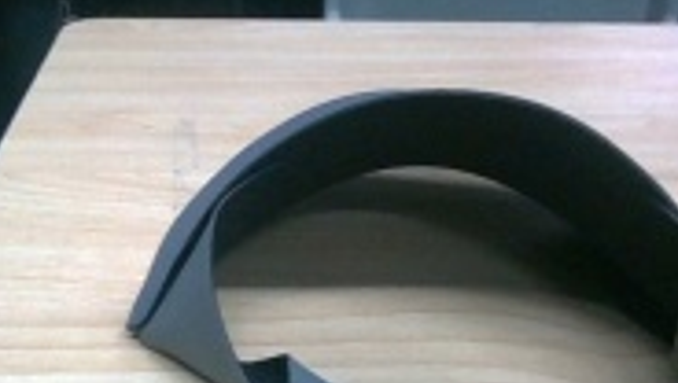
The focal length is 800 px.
[request] If you stretched a string from pixel 495,145 straight to pixel 64,134, how long would it be?
[reply] Measured point to point, pixel 495,145 and pixel 64,134 are 0.206 m apart.
[request] Is pixel 60,38 in front of pixel 495,145, as seen from the camera?
[reply] no
[request] For my depth test, please say which of pixel 64,134 and pixel 477,281 is the farther object.
[reply] Of the two, pixel 64,134 and pixel 477,281, the farther is pixel 64,134.
[request] Compute the norm of the vector from pixel 591,355 to pixel 606,64.
[reply] From pixel 591,355 to pixel 606,64 it is 0.300 m.
[request] In this image, which is closer: pixel 606,64 or pixel 591,355?
[reply] Of pixel 606,64 and pixel 591,355, nearest the camera position is pixel 591,355.
